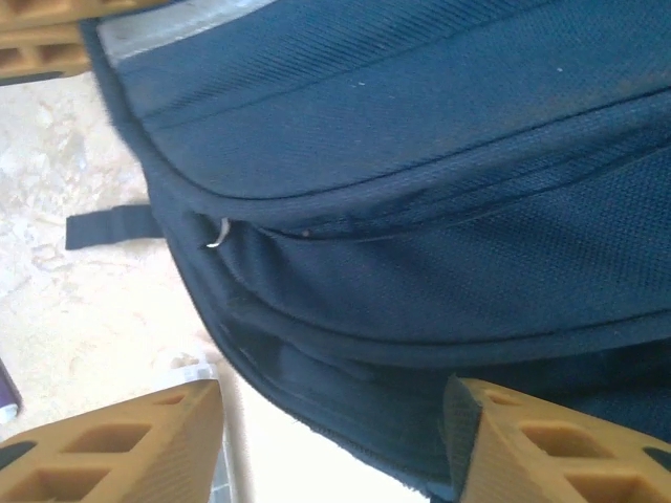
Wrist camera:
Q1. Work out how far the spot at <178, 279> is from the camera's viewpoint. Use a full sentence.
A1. The distance between the lens and the spot at <178, 279> is 10.1 inches.

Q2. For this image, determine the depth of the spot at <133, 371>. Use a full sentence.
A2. Looking through the camera, the spot at <133, 371> is about 10.4 inches away.

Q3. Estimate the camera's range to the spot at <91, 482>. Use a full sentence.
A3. The spot at <91, 482> is at a depth of 2.3 inches.

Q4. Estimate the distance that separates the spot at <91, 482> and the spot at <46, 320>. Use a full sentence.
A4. Going straight from the spot at <91, 482> to the spot at <46, 320> covers 12.0 inches.

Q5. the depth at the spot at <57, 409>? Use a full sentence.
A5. The distance between the lens and the spot at <57, 409> is 11.4 inches.

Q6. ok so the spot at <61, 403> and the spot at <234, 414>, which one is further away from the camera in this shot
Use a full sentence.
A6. Of the spot at <61, 403> and the spot at <234, 414>, the camera is farther from the spot at <61, 403>.

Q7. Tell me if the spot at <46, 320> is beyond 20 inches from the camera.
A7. no

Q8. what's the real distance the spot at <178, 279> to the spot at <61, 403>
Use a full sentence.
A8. Measured in 3D, the distance from the spot at <178, 279> to the spot at <61, 403> is 5.3 inches.

